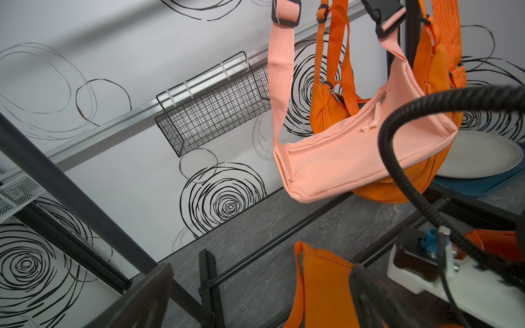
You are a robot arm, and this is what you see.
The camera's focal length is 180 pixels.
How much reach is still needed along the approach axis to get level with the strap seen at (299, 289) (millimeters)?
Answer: 150
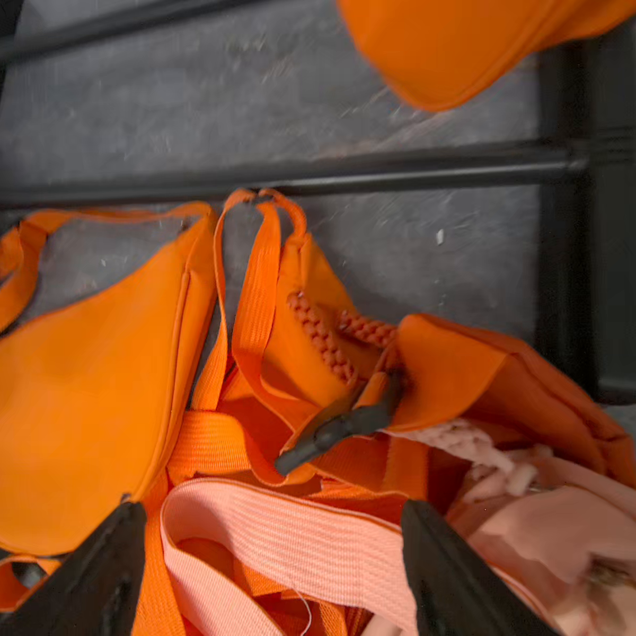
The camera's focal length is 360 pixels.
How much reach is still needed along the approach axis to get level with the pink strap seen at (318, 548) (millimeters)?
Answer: 48
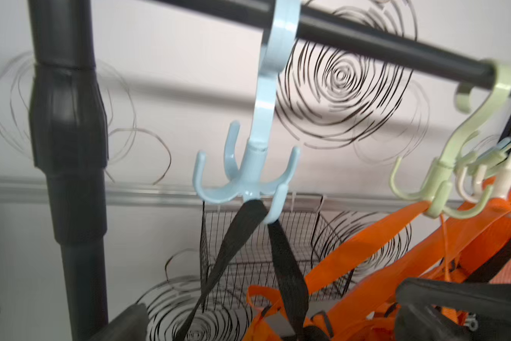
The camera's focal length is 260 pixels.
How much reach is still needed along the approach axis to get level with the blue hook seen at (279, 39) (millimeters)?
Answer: 91
